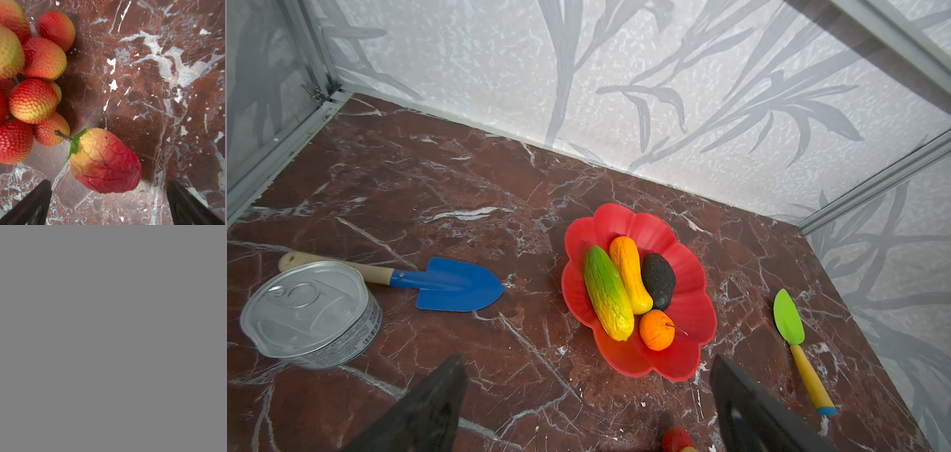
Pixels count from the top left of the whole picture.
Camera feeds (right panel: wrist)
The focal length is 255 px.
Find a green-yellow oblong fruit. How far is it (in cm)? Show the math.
Pixel: (609, 298)
Edges: (591, 300), (623, 287)
Size in the image = √((623 - 591)² + (300 - 287)²) = 35 px
Actual size ≈ 4.8 cm
Depth = focal length · actual size / size in the image = 255 · 4.8 / 35 = 35.0 cm
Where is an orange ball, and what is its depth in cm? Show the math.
Pixel: (657, 330)
Edges: (642, 339), (672, 320)
Size in the image = √((672 - 642)² + (339 - 320)²) = 36 px
Actual size ≈ 4.8 cm
Depth = focal length · actual size / size in the image = 255 · 4.8 / 36 = 34.0 cm
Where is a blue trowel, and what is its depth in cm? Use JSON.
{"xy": [458, 285], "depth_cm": 31.7}
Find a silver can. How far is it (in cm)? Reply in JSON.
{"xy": [309, 313], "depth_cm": 21.3}
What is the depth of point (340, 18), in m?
0.384
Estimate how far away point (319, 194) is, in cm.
32.0
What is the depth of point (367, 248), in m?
0.307
